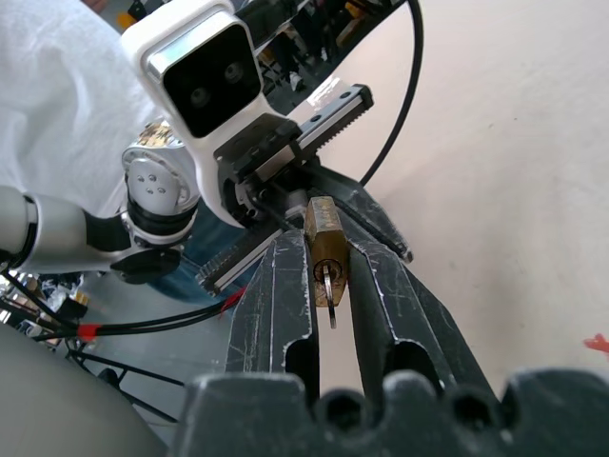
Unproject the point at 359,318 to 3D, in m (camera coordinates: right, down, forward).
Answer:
(0.012, 0.019, 0.080)

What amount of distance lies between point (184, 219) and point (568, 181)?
26.6 centimetres

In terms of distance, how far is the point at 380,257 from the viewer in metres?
0.079

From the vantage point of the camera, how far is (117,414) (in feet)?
0.744

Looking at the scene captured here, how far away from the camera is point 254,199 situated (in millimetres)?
173

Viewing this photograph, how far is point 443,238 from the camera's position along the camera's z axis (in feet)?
0.811

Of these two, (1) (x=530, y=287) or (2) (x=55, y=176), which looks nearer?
(1) (x=530, y=287)

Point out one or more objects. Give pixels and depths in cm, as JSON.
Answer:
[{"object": "padlock", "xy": [325, 249], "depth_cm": 9.5}]

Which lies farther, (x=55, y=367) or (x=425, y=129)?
(x=425, y=129)

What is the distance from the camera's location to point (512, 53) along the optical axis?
31.5 cm

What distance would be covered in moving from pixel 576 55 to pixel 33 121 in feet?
1.764

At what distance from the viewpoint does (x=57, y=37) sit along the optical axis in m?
0.460

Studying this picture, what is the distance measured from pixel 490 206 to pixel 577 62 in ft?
0.410

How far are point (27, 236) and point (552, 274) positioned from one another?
0.331 meters

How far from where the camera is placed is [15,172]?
1.445 ft

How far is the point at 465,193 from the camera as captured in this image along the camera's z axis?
0.257 metres

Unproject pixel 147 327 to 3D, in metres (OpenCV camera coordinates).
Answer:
(-0.128, 0.083, 0.312)

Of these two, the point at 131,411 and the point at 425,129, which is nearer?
the point at 131,411
